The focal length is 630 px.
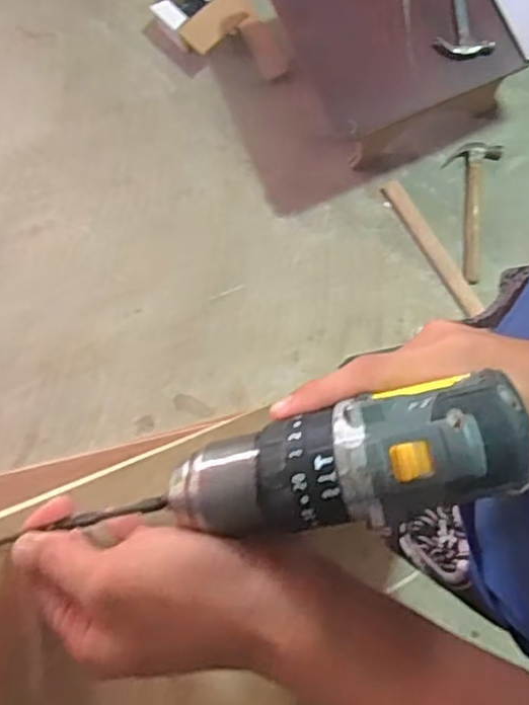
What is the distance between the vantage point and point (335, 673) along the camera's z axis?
294 millimetres

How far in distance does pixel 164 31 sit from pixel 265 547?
1.44 metres

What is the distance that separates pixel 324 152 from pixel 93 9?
67.7 cm

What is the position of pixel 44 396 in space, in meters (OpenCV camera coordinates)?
(-0.453, 0.071, 1.495)

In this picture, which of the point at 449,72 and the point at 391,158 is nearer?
the point at 449,72

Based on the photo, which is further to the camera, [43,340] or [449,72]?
[43,340]

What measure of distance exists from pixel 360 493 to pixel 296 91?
1.40 m

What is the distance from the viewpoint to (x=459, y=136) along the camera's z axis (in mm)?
1385

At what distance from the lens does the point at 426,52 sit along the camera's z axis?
3.490ft

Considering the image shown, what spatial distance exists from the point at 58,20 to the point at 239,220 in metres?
0.70

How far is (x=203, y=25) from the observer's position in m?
1.37

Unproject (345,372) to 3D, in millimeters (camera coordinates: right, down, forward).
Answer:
(39, 7, 306)

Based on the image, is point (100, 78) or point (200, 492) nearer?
point (200, 492)

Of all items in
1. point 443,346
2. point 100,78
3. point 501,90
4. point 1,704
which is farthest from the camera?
point 100,78

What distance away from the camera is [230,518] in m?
0.30

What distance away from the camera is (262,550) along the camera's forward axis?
30.9 centimetres

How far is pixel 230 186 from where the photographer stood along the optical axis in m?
1.47

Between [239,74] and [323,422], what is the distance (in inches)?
55.14

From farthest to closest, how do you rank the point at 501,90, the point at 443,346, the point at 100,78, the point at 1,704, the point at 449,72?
the point at 100,78 → the point at 501,90 → the point at 449,72 → the point at 1,704 → the point at 443,346

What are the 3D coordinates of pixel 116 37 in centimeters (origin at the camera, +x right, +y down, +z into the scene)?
(-37.0, -78.2, 151.5)

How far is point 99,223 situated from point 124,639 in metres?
1.30

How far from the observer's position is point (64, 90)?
1539 millimetres

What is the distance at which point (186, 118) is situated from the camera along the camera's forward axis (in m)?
1.50
